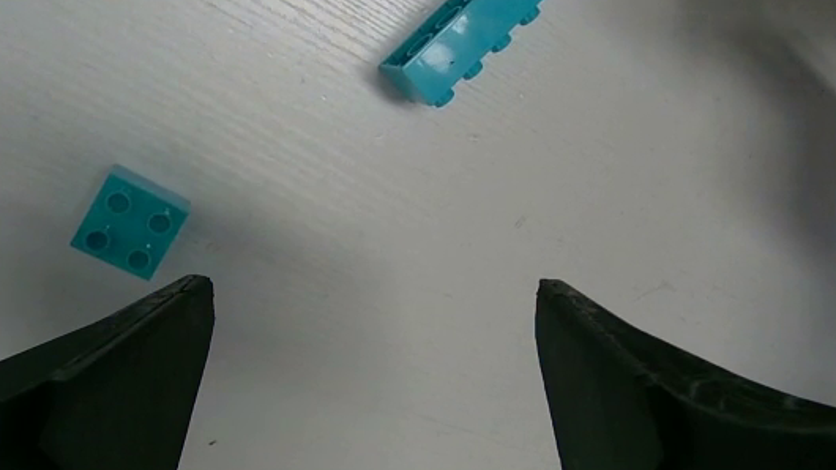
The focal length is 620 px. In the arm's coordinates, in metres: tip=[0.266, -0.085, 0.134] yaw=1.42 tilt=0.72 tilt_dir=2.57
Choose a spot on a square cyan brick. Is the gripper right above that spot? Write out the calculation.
Square cyan brick: at (130, 227)
Going straight down, the gripper lands at: (285, 197)
Offset right in the image ≈ -0.060 m
Offset up in the image ≈ -0.004 m
Image right, in the arm's axes = (cos(yaw), sin(yaw)) = (cos(1.42), sin(1.42)) = (0.150, 0.989)
Image up, in the arm's axes = (-sin(yaw), cos(yaw)) = (-0.989, 0.150)
Move = offset right × image right + offset up × image up = -0.060 × (0.150, 0.989) + (-0.004) × (-0.989, 0.150) = (-0.005, -0.060) m
New position = tip + move = (0.266, -0.085) + (-0.005, -0.060) = (0.261, -0.145) m
Distance to move = √((-0.005)² + (-0.060)²) = 0.060 m
Lined up (within 0.02 m)? 0.060 ≥ 0.02, so no
